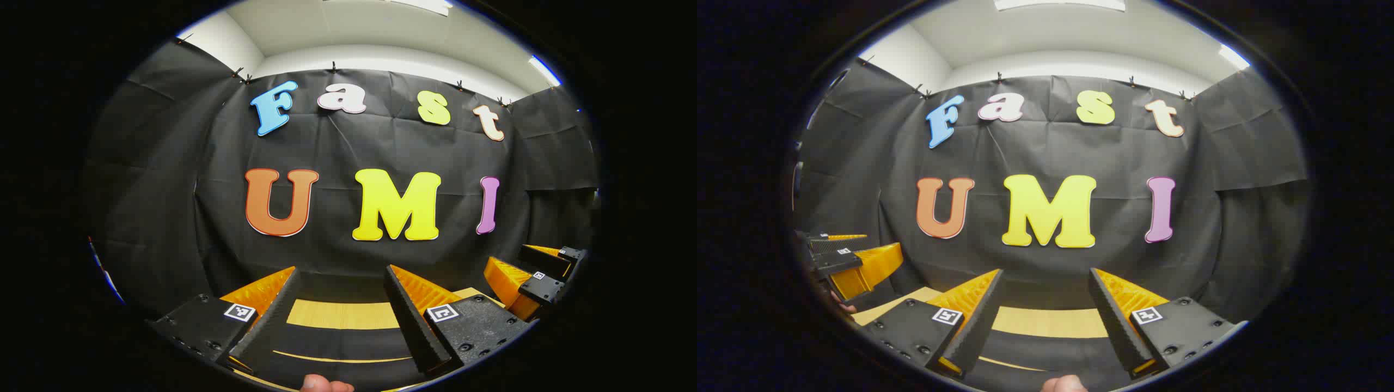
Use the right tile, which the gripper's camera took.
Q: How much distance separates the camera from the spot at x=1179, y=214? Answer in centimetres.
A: 64.5
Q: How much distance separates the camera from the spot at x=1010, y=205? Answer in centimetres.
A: 66.5
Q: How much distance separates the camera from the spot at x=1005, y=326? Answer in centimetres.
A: 48.2
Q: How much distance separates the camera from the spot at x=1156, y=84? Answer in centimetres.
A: 81.1
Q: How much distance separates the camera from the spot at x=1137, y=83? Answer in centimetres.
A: 83.1
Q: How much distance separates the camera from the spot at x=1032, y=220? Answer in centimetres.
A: 65.0
